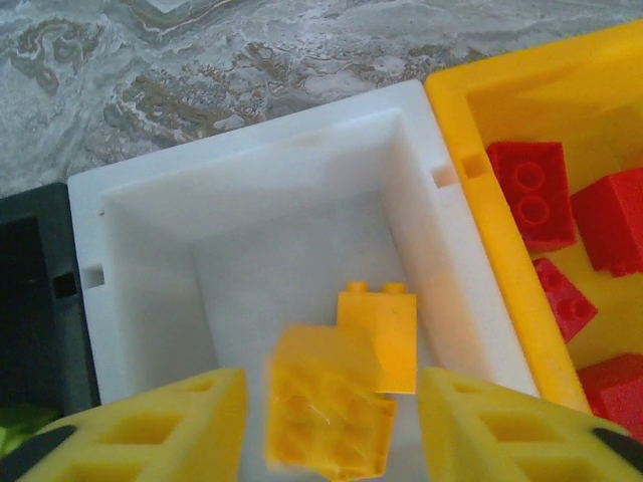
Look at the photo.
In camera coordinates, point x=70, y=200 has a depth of 12.4 cm.
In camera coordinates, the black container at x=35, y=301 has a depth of 19.4 cm.
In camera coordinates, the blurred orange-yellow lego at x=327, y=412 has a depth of 14.0 cm.
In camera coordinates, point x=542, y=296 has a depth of 11.2 cm.
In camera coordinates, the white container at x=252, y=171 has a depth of 13.8 cm.
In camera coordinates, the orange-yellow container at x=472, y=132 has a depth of 12.3 cm.
